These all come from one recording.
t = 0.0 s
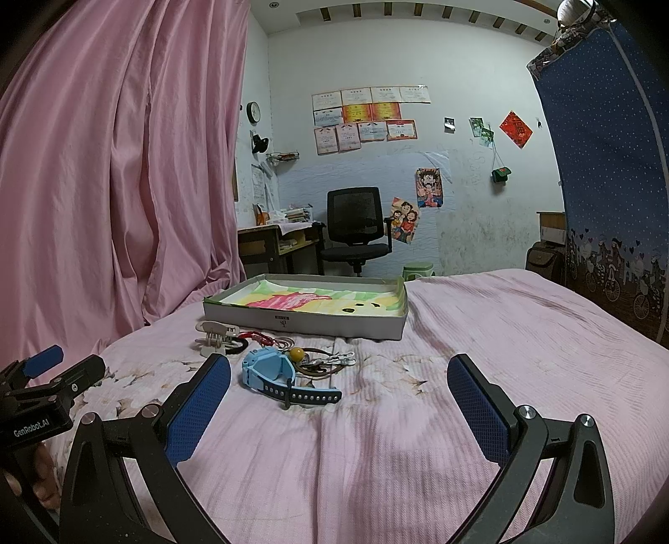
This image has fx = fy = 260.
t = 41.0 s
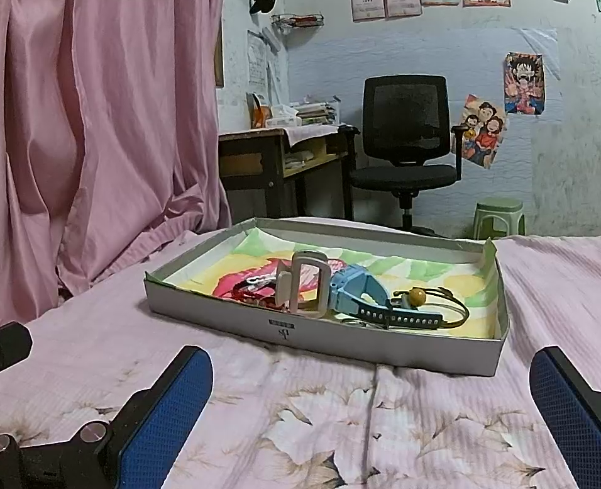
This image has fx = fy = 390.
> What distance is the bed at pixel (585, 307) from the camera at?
approx. 0.32 meters
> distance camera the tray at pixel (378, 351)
approx. 0.30 meters
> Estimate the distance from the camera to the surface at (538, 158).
approx. 1.89 meters
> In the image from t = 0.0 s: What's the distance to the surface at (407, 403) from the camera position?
approx. 0.20 meters
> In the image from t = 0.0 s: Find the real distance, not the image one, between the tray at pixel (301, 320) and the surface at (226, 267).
approx. 0.92 meters
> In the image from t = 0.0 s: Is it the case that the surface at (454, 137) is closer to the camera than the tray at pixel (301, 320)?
no
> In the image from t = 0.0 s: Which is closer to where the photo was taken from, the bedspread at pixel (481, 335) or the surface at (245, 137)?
the bedspread at pixel (481, 335)
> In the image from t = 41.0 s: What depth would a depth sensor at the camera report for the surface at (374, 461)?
approx. 0.19 meters
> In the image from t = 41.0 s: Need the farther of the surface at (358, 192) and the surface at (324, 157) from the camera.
the surface at (358, 192)
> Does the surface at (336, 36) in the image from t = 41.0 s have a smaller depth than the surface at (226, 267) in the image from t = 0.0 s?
no
